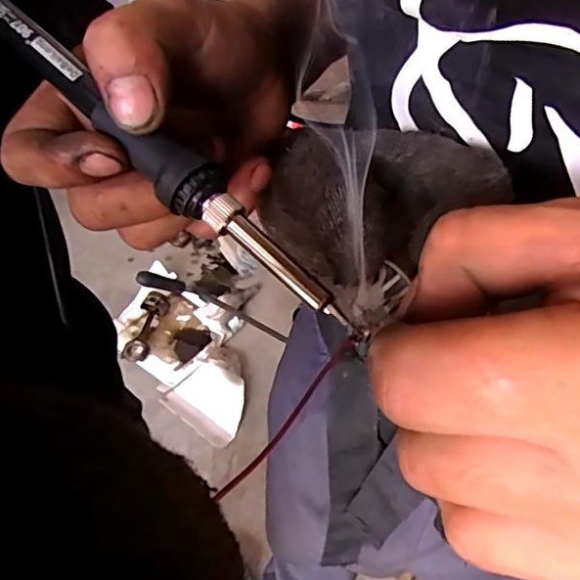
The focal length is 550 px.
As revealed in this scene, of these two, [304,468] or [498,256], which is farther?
[304,468]

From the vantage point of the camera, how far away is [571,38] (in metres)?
0.151

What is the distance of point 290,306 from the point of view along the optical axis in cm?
165.3

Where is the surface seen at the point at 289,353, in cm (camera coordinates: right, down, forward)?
(0.0, 5.9, 52.8)

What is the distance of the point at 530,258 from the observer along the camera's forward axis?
12.7 cm

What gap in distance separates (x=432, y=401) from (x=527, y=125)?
5.03 inches

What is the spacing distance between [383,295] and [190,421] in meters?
1.309

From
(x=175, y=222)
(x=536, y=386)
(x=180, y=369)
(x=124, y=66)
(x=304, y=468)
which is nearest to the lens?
(x=536, y=386)

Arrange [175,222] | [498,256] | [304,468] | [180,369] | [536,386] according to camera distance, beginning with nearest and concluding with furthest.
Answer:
1. [536,386]
2. [498,256]
3. [175,222]
4. [304,468]
5. [180,369]

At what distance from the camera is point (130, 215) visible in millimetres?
206

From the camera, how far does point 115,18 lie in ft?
0.556

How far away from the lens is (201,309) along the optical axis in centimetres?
166.0

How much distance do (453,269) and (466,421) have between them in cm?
4.1

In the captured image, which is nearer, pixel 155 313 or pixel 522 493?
pixel 522 493

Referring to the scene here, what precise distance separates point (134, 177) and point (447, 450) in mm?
141

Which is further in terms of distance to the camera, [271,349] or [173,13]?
[271,349]

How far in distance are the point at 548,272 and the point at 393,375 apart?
0.150 ft

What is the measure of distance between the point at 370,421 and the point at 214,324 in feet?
4.344

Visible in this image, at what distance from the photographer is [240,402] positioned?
1.451m

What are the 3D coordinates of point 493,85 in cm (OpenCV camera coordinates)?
(7.2, -7.3, 18.6)

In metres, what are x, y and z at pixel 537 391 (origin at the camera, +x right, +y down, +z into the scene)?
(0.044, 0.018, 0.096)

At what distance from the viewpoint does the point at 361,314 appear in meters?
0.174

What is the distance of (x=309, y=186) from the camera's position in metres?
0.187
